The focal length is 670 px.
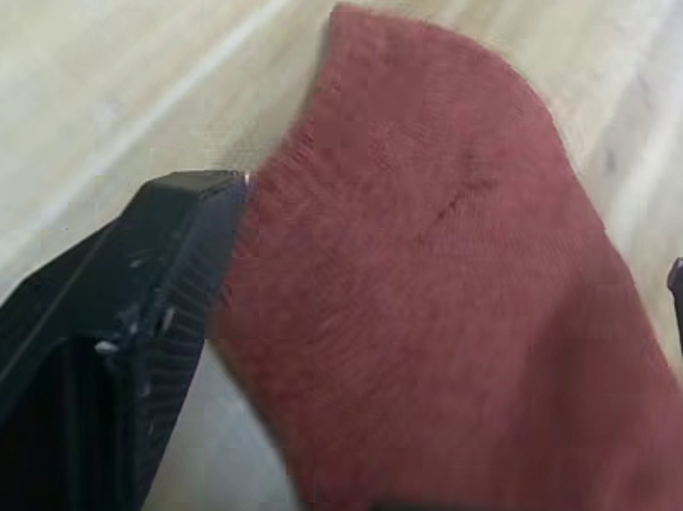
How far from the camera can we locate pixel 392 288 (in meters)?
0.110

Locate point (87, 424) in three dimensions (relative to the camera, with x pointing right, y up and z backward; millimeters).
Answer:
(-24, -16, -70)

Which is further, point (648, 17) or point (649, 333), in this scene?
point (648, 17)

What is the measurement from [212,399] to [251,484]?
14 mm

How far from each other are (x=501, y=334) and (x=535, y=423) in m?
0.016

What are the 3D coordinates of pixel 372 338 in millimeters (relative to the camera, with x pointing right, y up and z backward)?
(5, -13, -109)

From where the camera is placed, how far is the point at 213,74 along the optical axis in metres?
0.128

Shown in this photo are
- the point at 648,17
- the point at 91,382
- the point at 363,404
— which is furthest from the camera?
the point at 648,17

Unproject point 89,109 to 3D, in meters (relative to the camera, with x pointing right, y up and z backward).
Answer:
(-0.044, 0.026, -0.123)

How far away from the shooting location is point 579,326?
12.1cm

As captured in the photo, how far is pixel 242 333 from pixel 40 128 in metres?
0.052

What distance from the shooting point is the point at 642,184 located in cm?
14.4

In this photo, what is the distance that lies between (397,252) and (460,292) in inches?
0.51

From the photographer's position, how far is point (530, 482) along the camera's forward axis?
10.5 cm

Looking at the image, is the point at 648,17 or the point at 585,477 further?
the point at 648,17

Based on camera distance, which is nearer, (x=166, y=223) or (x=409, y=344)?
(x=166, y=223)

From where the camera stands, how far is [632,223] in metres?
0.138

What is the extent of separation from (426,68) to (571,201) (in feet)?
0.131

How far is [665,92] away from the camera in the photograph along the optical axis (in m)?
0.158

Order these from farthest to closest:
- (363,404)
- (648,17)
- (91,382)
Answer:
(648,17), (363,404), (91,382)

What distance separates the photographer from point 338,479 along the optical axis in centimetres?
10.2

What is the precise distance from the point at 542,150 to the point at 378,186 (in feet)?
0.126

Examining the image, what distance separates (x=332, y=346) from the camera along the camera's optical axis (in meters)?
0.106
